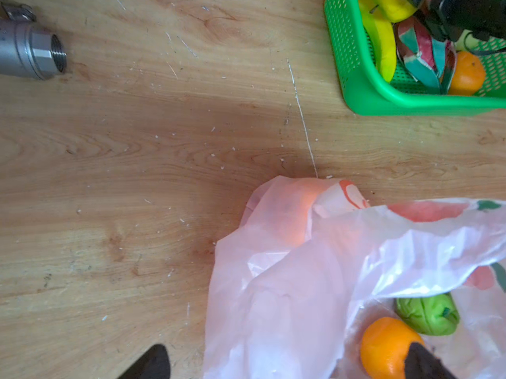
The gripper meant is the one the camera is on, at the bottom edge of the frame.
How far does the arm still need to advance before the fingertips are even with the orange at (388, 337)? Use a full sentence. Depth-wise, along the approach, the orange at (388, 337) lies in front of the fingers by 12.4 cm.
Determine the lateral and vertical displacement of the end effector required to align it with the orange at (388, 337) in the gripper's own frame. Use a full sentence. Aligning the claw with the orange at (388, 337) in the end effector's frame takes 10.8 cm right and 14.5 cm down.
